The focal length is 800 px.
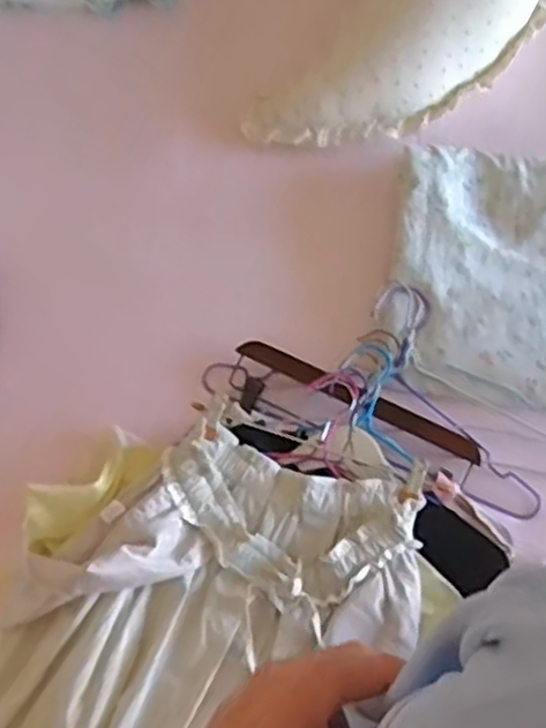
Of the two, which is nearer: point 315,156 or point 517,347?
point 517,347

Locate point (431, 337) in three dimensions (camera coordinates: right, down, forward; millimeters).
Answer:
(191, -31, 948)

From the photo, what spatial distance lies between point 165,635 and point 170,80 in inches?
30.54

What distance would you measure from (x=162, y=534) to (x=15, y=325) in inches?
14.46

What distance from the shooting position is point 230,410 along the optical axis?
0.947 m

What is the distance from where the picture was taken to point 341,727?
351 millimetres

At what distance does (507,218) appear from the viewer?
985 mm

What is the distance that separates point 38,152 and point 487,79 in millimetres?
624

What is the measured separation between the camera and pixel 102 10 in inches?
48.31

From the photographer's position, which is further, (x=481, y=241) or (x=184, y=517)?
(x=481, y=241)

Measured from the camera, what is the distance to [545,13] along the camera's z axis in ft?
3.546

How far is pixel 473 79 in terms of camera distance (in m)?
1.069

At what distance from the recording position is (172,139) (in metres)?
1.133

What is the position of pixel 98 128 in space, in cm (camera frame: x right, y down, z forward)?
(-24.2, -32.9, 116.6)

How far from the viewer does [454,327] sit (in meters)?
0.942

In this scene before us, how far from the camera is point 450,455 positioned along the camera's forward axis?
90.8 centimetres

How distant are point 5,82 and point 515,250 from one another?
76.4 cm

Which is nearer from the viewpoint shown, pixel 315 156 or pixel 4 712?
pixel 4 712

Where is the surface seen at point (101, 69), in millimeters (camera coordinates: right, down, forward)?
(-245, -422, 1201)

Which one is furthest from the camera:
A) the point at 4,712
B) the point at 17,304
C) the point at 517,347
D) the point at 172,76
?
the point at 172,76

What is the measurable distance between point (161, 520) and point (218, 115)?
23.55 inches

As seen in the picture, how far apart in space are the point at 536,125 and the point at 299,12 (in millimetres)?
378

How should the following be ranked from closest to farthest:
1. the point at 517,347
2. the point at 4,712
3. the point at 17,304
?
1. the point at 4,712
2. the point at 517,347
3. the point at 17,304
